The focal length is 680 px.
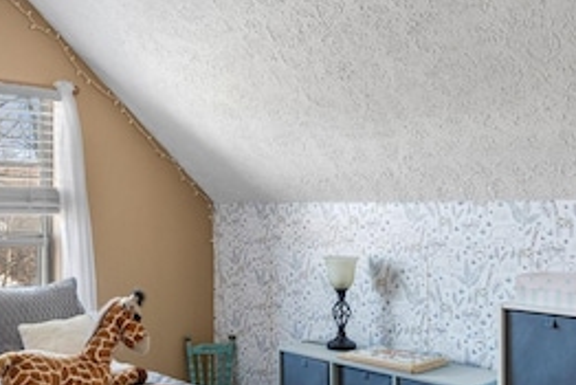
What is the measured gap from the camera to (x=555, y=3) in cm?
195

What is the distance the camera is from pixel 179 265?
3.77m

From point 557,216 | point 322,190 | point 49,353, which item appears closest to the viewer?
point 49,353

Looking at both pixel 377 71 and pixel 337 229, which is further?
pixel 337 229

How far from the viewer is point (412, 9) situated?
216 centimetres

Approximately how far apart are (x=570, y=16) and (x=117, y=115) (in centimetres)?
227

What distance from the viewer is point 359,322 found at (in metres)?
3.31

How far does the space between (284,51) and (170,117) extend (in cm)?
101

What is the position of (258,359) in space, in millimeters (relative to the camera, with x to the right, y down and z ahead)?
(-177, 948, 3751)

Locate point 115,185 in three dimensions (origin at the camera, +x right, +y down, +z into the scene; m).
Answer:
(-0.92, -0.03, 3.50)

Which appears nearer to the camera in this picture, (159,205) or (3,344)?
(3,344)

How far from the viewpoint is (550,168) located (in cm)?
255

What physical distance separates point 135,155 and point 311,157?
1.04m

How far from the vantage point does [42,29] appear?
10.7ft

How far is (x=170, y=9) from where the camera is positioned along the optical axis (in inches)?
105

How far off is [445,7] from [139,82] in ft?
5.36

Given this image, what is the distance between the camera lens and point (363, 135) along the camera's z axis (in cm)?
282

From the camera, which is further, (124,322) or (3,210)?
(3,210)

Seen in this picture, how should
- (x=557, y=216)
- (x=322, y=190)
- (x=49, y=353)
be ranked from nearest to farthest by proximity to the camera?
1. (x=49, y=353)
2. (x=557, y=216)
3. (x=322, y=190)

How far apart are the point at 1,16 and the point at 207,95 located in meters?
1.06

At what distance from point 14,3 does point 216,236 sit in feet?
5.42

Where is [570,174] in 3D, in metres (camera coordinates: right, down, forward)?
(0.99, -0.05, 2.54)

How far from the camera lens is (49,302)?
264 cm
